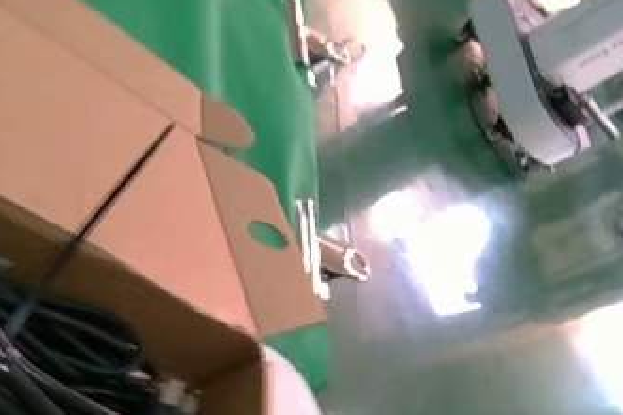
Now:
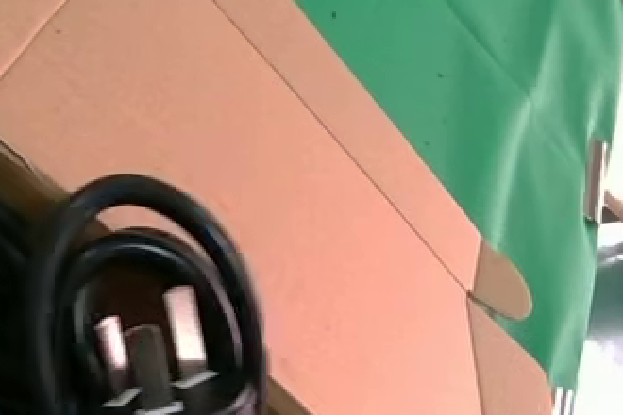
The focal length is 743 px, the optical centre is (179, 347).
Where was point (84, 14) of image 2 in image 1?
out of view
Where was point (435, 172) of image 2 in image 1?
[148, 46]
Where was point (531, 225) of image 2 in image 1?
[246, 74]
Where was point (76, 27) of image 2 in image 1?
out of view
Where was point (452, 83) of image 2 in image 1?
out of view
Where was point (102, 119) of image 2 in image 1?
out of view
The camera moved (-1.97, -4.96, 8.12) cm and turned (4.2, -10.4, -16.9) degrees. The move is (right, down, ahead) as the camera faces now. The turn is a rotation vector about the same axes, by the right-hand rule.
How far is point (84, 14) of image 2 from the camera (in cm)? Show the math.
Same point in image 1: out of view, so can't triangulate
Estimated depth ≈ 21.9 cm
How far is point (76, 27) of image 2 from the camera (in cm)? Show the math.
Same point in image 1: out of view, so can't triangulate
Estimated depth ≈ 21.2 cm
